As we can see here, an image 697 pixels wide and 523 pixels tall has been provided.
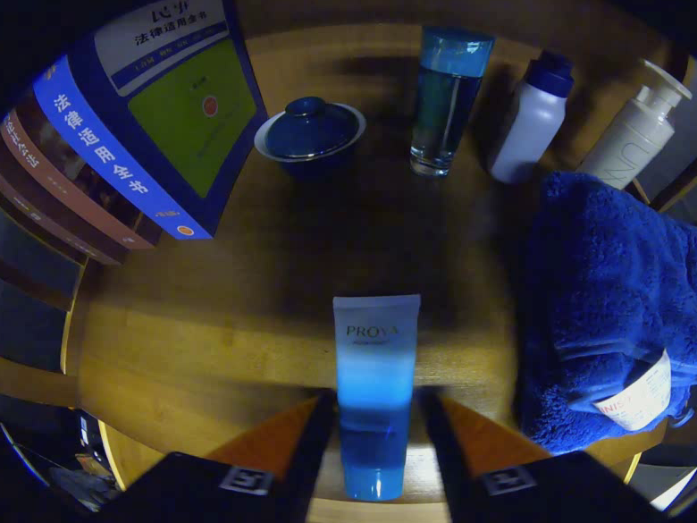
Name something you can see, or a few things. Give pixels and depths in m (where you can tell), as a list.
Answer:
- blue cap [449, 98]: 0.131 m
- wooden bench [206, 330]: 0.170 m
- white pump dispenser bottle [639, 129]
- blue lidded ceramic bowl [309, 135]: 0.167 m
- dark cap [550, 74]
- blue-and-white plastic squeeze tube [375, 393]: 0.120 m

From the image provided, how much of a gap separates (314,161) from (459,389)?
0.583ft

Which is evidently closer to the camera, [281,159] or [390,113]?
[281,159]

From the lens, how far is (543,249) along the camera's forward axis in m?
0.14

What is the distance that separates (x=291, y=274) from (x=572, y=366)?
0.16m

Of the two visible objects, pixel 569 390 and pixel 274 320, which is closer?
pixel 569 390

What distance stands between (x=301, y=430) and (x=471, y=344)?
0.353ft

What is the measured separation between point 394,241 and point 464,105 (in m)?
0.11

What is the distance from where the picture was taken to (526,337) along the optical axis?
14.2 cm

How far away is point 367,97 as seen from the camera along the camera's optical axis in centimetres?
27.0

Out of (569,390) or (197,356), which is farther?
(197,356)

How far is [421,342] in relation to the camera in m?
0.15

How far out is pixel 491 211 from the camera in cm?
19.1

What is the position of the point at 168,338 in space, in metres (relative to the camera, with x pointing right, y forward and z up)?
(-0.127, 0.169, -0.056)

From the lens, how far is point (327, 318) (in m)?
0.17

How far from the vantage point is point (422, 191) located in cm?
20.3

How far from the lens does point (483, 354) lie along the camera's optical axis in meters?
0.15

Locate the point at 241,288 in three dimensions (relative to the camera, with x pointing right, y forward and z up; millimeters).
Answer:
(-70, 181, -19)
